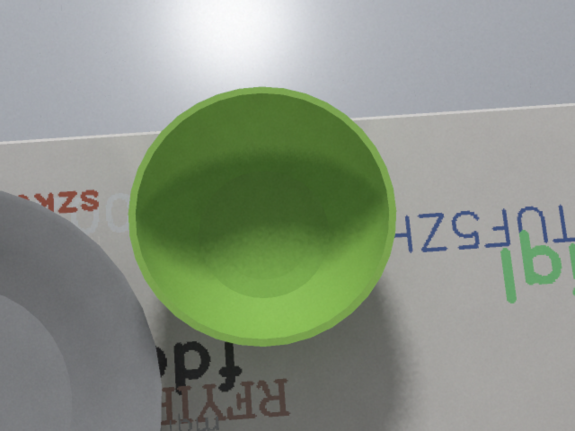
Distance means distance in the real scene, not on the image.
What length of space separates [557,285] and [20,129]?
1101 mm

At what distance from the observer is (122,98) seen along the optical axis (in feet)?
4.587

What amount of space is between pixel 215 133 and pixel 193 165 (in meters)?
0.018

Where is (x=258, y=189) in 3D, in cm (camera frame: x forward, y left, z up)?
(43.2, 1.3, 1.2)

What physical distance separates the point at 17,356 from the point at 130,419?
0.201 feet

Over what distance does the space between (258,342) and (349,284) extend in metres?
0.052

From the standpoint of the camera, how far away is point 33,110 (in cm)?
139.2

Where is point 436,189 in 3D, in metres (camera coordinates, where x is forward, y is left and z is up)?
(0.437, -0.069, 0.012)

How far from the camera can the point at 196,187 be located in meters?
0.425

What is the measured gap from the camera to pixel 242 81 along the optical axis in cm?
140.6

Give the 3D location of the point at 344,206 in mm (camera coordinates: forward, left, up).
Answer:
(422, -26, 4)

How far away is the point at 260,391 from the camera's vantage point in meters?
0.413

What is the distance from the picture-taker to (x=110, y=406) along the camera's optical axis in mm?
399

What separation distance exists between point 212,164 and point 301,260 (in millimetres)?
59

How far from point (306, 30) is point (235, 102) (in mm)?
1050

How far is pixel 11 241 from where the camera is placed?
0.414m

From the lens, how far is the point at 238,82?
1406 millimetres

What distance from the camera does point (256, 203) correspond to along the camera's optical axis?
43.0 cm
